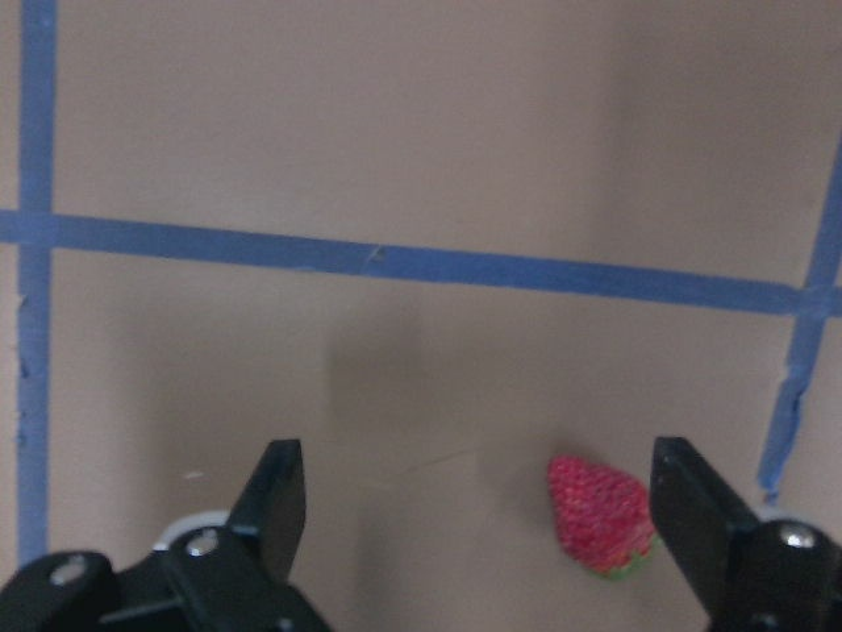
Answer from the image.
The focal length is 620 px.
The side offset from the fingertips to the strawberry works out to 37 mm to the right.
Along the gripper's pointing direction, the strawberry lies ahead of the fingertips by 13 mm.
